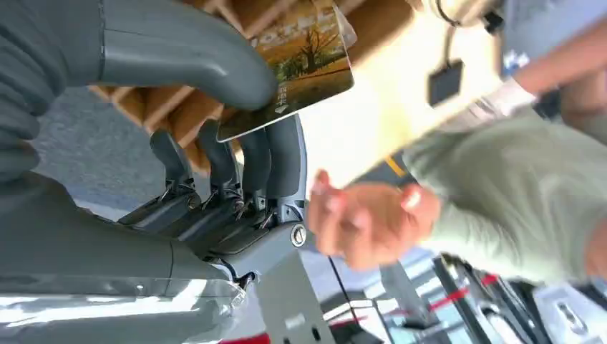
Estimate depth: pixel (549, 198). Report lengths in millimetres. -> Roughly 504 millimeters.
